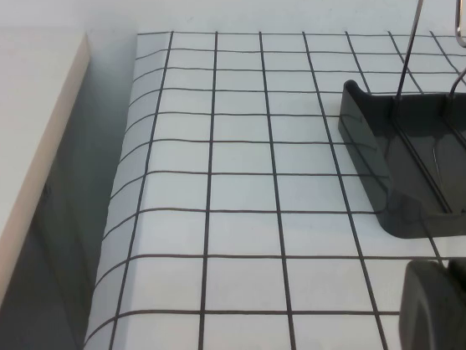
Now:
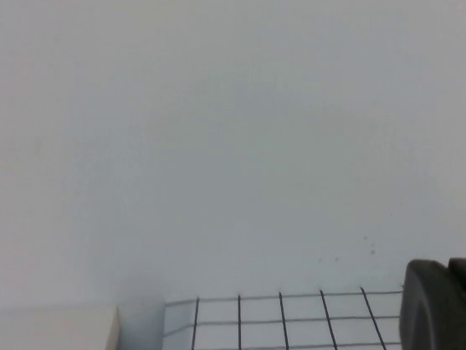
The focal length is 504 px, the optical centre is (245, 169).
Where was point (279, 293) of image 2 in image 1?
[259, 32]
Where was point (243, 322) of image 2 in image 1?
[220, 52]
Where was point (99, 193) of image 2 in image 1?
out of view
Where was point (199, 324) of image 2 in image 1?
[173, 49]
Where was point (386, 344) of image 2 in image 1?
[364, 73]
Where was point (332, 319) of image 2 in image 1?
[312, 53]
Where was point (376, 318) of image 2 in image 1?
[358, 54]
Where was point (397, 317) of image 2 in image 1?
[379, 55]
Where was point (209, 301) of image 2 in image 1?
[185, 33]
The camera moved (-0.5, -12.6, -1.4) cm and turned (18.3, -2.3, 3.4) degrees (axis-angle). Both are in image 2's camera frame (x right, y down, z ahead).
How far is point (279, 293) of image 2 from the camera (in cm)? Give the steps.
Match in image 1: (259, 32)
Lens distortion: small
With the camera's turn undone = (259, 32) rotated by (-18.3, 2.3, -3.4) degrees = (275, 195)
Parallax in y = 195 − 293 = -98 px
Pixels from centre = 195 − 169 = 26 px
Depth = (focal length × move down − pixels from centre × move ahead) ÷ parallax = (504 × (-12.6) − 26 × (-1.4)) ÷ (-98) = (-6350.4 − (-36.4)) ÷ (-98) = -6314 ÷ (-98) = 64.4 cm
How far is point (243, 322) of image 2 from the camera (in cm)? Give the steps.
Match in image 1: (220, 52)
Lens distortion: small
With the camera's turn undone = (220, 52) rotated by (-18.3, 2.3, -3.4) degrees = (239, 216)
Parallax in y = 216 − 322 = -106 px
Pixels from centre = 216 − 169 = 47 px
Depth = (focal length × move down − pixels from centre × move ahead) ÷ parallax = (504 × (-12.6) − 47 × (-1.4)) ÷ (-106) = (-6350.4 − (-65.8)) ÷ (-106) = -6284.6 ÷ (-106) = 59.3 cm
